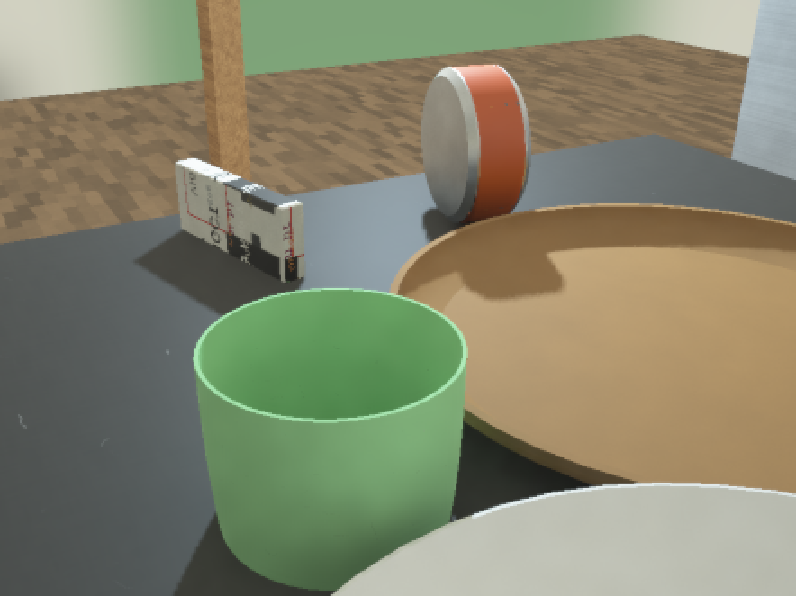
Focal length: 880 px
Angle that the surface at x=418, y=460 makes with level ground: 89°
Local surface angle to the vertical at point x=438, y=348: 0°
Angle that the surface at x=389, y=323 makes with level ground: 90°
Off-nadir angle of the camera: 64°
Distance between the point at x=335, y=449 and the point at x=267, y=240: 0.220m
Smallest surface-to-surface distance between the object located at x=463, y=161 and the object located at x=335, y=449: 0.186m
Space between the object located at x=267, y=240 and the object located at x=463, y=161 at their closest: 0.094m
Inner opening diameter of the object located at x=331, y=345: 0.075m
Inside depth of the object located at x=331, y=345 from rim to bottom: 0.055m
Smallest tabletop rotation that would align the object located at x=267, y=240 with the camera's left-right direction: 47°
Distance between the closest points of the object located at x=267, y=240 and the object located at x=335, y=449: 0.130m
